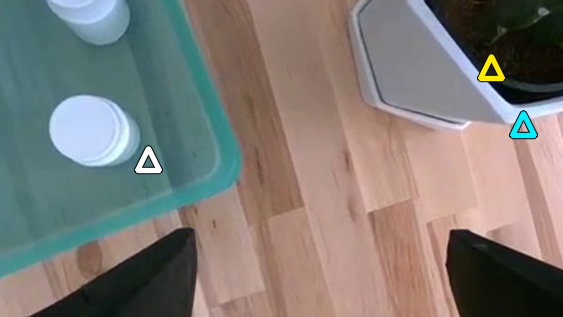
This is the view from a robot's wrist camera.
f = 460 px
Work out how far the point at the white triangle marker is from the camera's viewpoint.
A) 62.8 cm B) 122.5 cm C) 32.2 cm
C) 32.2 cm
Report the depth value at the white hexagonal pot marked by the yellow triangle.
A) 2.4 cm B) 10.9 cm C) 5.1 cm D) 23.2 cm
D) 23.2 cm
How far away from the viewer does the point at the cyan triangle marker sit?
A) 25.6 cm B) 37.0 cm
B) 37.0 cm
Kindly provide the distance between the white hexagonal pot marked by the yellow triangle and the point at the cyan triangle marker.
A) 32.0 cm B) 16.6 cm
B) 16.6 cm
